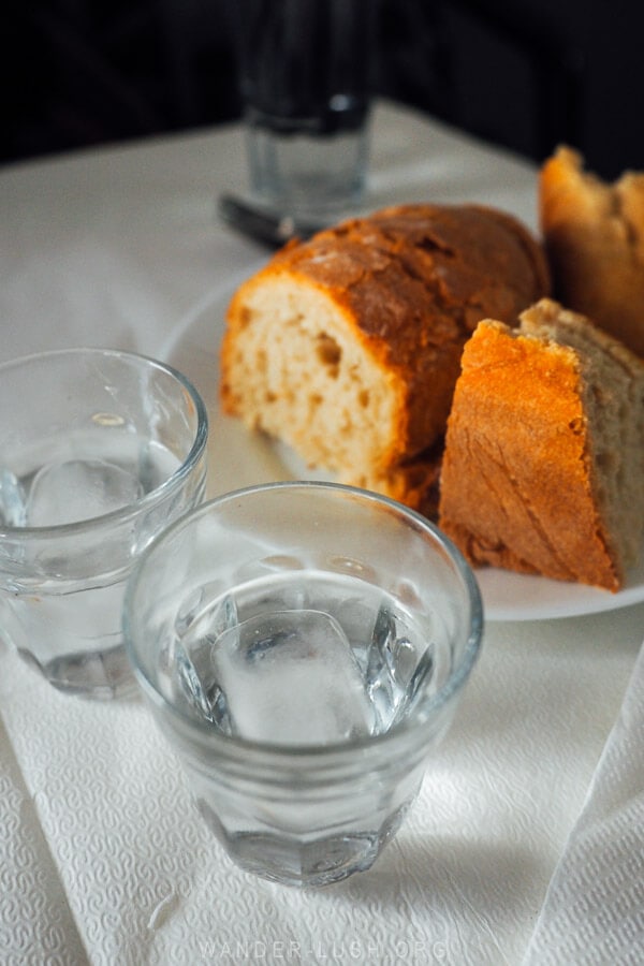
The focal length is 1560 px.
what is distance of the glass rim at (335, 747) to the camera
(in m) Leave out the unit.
0.300
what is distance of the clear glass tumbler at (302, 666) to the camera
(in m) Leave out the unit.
0.349
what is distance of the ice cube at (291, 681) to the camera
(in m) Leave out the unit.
0.345
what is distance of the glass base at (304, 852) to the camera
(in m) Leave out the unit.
0.331
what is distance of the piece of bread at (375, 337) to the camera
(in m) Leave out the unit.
0.426
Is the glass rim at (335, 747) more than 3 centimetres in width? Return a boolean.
True
